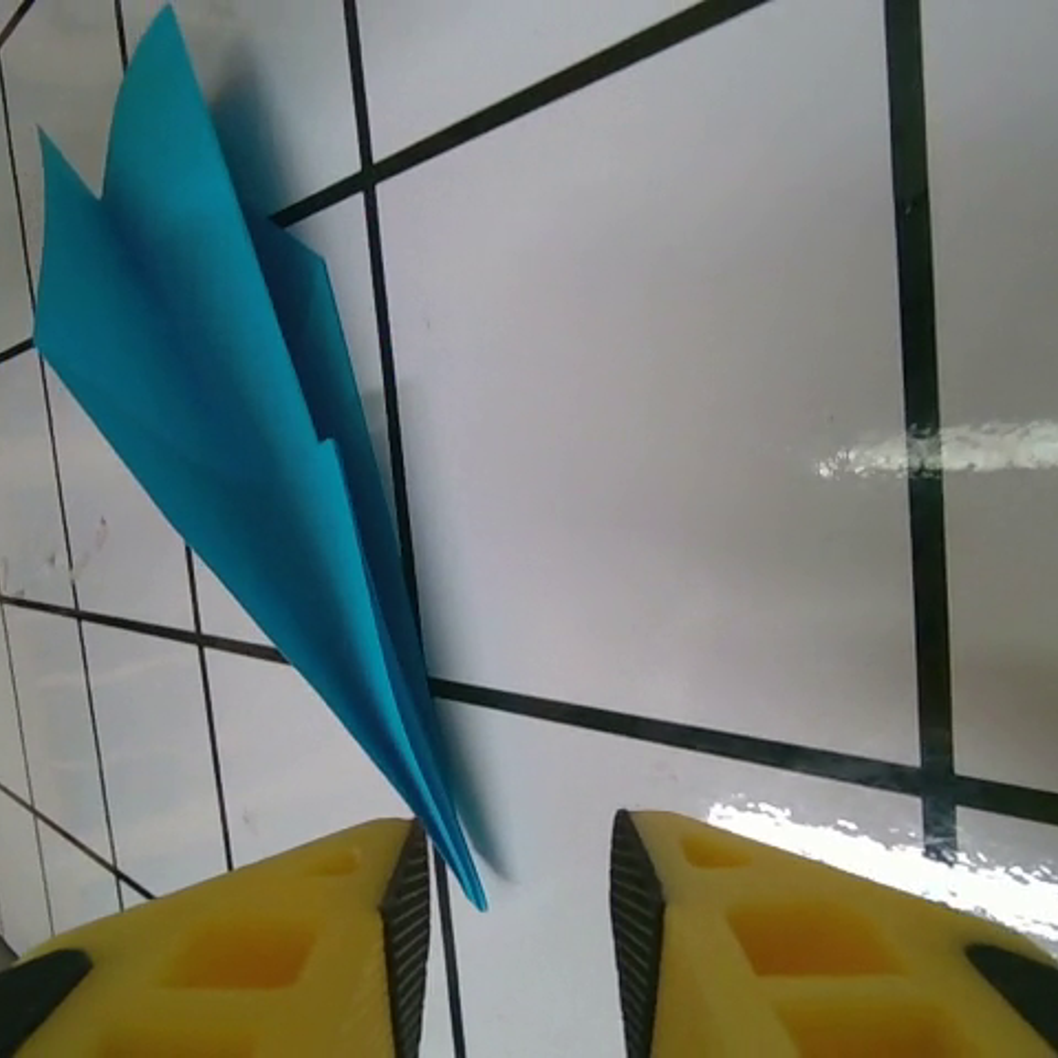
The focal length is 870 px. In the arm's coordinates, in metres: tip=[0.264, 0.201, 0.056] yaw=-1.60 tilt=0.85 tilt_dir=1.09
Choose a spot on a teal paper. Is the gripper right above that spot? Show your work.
Teal paper: at (186, 314)
Spot straight below the gripper: (750, 744)
Offset right in the image ≈ -0.133 m
Offset up in the image ≈ 0.073 m
Image right, in the arm's axes = (cos(yaw), sin(yaw)) = (cos(-1.60), sin(-1.60)) = (-0.029, -1.000)
Image up, in the arm's axes = (-sin(yaw), cos(yaw)) = (1.000, -0.029)
Move = offset right × image right + offset up × image up = -0.133 × (-0.029, -1.000) + 0.073 × (1.000, -0.029) = (0.077, 0.131) m
New position = tip + move = (0.264, 0.201) + (0.077, 0.131) = (0.341, 0.332) m
Length of the move = √(0.077² + 0.131²) = 0.152 m
Lined up (within 0.02 m)? 0.152 ≥ 0.02, so no
